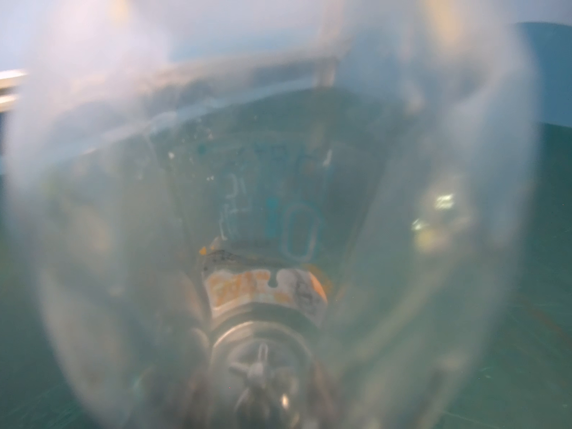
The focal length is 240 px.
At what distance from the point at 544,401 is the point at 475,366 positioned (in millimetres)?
28

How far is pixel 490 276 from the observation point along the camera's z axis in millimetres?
181

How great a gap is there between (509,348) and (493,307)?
0.091 feet

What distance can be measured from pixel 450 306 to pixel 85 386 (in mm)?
213

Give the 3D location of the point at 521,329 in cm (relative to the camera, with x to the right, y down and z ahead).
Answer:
(13.5, 6.2, 15.1)

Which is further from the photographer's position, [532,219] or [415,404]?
[532,219]

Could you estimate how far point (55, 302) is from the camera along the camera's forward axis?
13.5 centimetres

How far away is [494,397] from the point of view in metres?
0.125

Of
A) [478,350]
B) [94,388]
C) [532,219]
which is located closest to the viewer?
[94,388]

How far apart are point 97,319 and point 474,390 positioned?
0.671 feet

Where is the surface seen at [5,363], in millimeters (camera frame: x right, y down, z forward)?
(-153, 76, 114)

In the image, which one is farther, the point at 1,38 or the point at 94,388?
the point at 1,38

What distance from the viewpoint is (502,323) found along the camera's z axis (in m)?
0.153

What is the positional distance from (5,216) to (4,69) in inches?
7.08

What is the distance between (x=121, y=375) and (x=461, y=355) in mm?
182

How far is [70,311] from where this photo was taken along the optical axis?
0.131 meters

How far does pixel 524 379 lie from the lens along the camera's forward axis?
0.434ft

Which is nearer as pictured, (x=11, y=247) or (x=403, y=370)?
(x=403, y=370)

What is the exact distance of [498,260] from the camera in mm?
192

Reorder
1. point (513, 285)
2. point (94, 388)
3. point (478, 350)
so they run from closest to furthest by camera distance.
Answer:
point (94, 388) < point (478, 350) < point (513, 285)

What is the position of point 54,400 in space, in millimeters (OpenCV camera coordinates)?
(-115, 87, 105)

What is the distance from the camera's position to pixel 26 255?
0.160 meters

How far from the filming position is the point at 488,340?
0.146 meters
